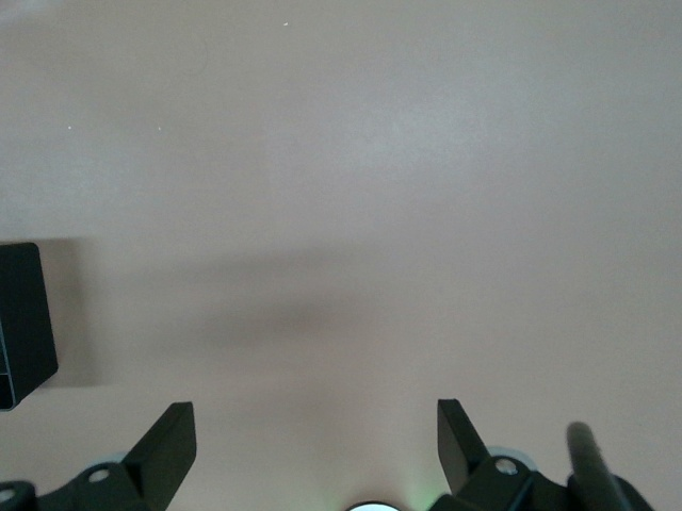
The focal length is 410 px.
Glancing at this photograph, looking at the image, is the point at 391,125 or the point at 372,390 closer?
the point at 391,125

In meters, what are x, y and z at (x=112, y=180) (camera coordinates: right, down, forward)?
(-0.358, -0.119, 0.633)

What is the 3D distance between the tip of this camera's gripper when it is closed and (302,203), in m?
0.49

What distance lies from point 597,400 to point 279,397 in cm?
52.7

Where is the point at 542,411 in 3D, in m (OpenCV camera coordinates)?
(0.332, 0.257, 0.682)

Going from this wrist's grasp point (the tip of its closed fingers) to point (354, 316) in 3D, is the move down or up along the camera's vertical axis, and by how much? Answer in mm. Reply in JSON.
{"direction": "down", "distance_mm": 36}

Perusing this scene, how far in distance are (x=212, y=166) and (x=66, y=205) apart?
0.798 feet

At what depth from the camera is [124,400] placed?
69.8 cm

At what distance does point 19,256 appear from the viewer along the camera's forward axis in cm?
60.0

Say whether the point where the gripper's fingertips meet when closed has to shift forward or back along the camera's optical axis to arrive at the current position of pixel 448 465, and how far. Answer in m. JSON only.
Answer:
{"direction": "back", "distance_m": 0.031}

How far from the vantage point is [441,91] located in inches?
23.59

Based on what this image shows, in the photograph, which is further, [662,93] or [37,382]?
[37,382]

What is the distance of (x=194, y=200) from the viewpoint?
0.64 m

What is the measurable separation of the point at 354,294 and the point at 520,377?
30.7 centimetres

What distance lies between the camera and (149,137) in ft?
2.04

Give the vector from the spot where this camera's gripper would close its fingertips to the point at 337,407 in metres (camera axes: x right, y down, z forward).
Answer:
(0.000, 0.192, 0.526)

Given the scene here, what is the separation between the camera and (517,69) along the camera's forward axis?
1.942ft

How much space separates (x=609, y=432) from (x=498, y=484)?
2.478 ft

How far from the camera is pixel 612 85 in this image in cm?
59.2

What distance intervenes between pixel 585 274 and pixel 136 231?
0.71 metres

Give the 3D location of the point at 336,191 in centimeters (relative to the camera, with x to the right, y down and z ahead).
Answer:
(-1.1, -10.1, 62.8)

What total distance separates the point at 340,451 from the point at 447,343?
0.26 metres

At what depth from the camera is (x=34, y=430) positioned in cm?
71.2

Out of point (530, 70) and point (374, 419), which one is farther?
point (374, 419)

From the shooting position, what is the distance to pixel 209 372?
0.69 m
